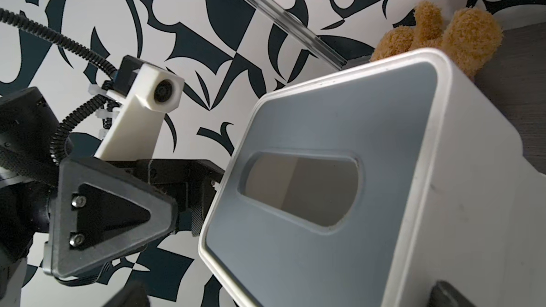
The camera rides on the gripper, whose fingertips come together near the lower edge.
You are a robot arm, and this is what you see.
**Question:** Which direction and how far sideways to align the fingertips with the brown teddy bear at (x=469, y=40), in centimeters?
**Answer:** right: 23.0 centimeters

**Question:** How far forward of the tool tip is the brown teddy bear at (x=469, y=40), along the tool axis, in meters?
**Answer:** 0.346 meters

